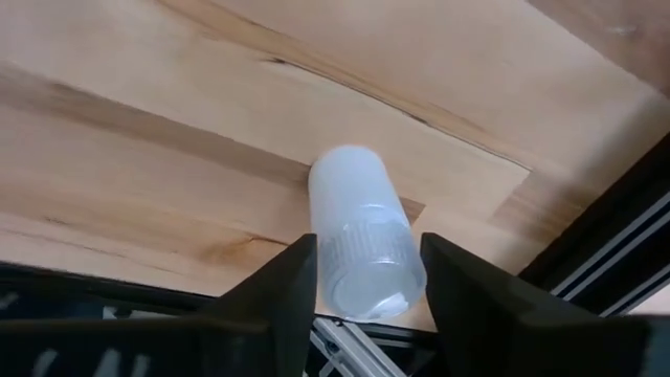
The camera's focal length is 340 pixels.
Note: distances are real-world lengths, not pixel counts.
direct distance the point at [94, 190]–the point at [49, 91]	4.1 centimeters.
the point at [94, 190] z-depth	13.6 centimeters.
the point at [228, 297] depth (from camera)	6.5 centimeters.
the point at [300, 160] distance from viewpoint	14.3 centimeters.
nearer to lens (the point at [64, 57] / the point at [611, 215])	The point at [64, 57].
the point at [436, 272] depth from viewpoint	9.1 centimeters.
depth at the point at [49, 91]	11.2 centimeters.
